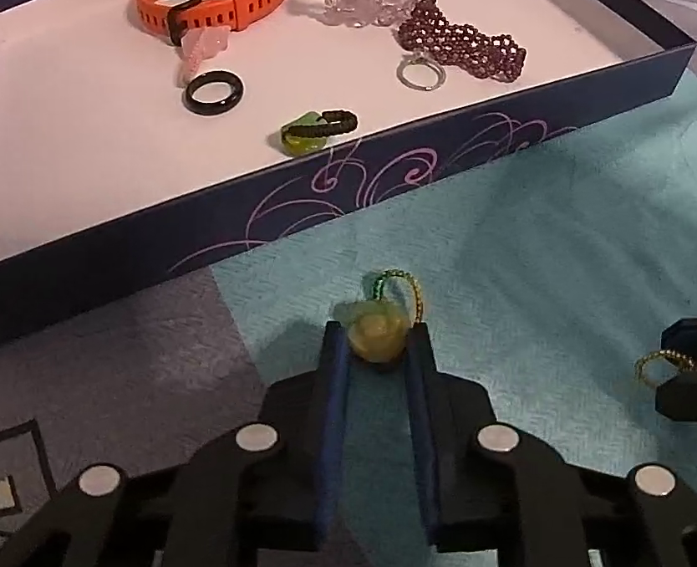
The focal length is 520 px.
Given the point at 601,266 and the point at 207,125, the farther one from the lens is the point at 207,125.
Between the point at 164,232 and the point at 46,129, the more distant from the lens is the point at 46,129.
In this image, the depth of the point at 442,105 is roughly 184 mm.
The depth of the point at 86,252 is 116 mm.
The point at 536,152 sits 174 mm from the camera.
